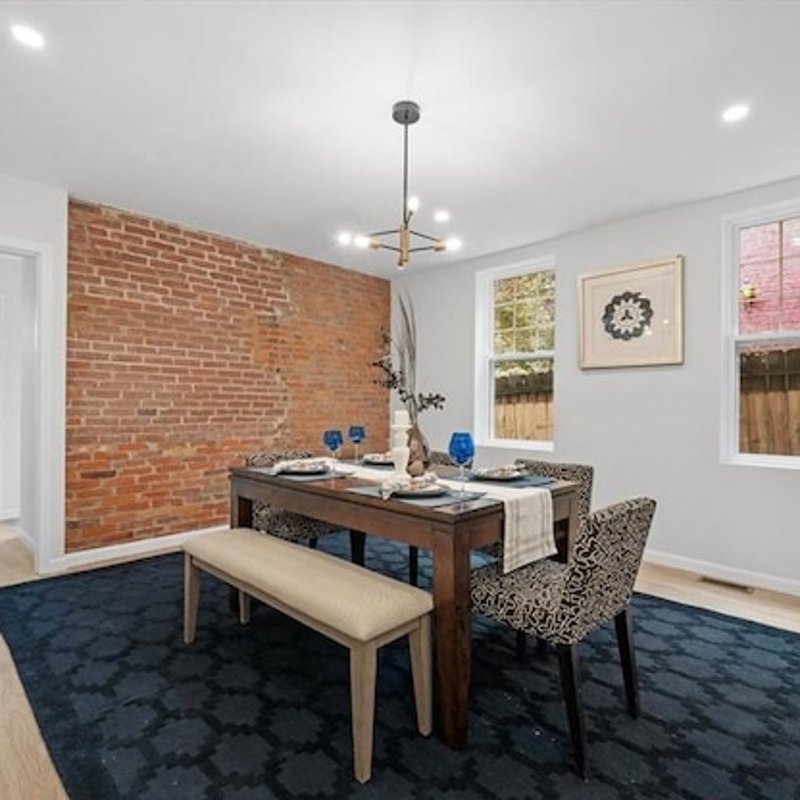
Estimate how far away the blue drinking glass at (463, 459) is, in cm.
213.7
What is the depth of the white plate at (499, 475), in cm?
236.5
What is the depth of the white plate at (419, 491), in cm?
195.1
